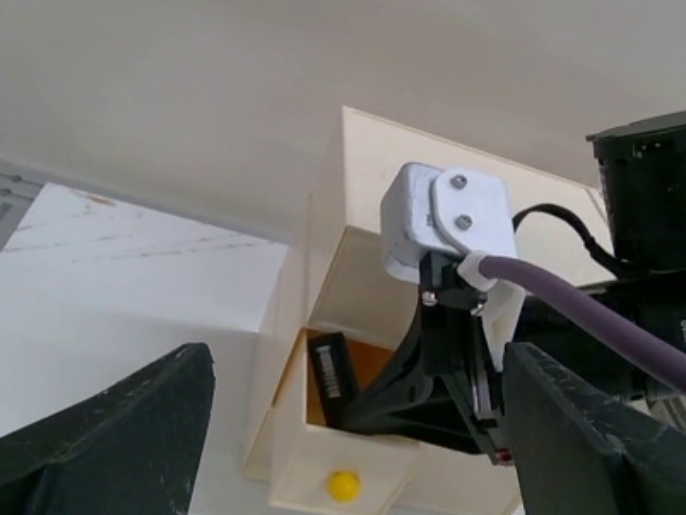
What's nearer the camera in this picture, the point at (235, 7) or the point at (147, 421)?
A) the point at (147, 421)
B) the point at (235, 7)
A)
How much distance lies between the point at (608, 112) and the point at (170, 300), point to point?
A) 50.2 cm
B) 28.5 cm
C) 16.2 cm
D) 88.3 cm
A)
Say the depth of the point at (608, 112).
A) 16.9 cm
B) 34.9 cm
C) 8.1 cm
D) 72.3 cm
D)
